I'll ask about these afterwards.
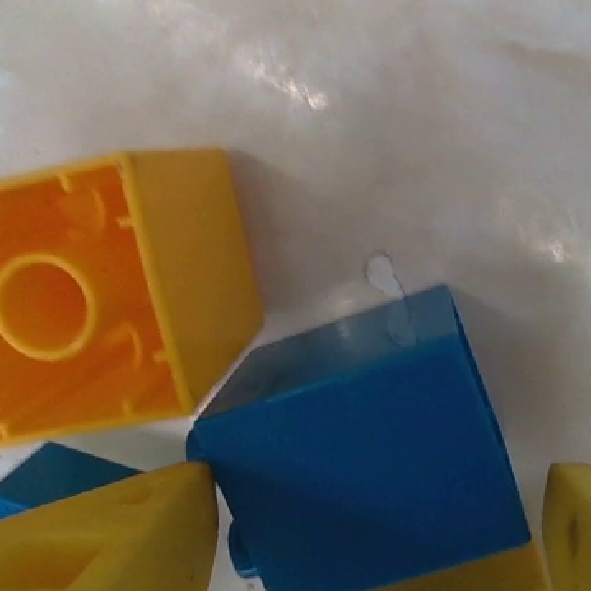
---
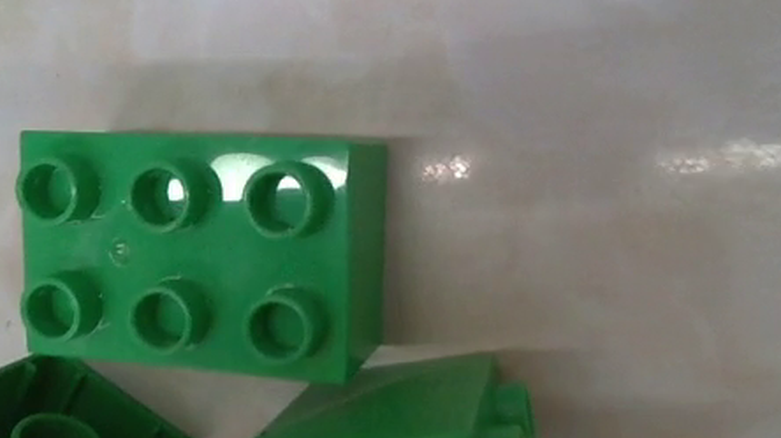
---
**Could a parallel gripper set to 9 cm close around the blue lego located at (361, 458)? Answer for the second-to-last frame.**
yes

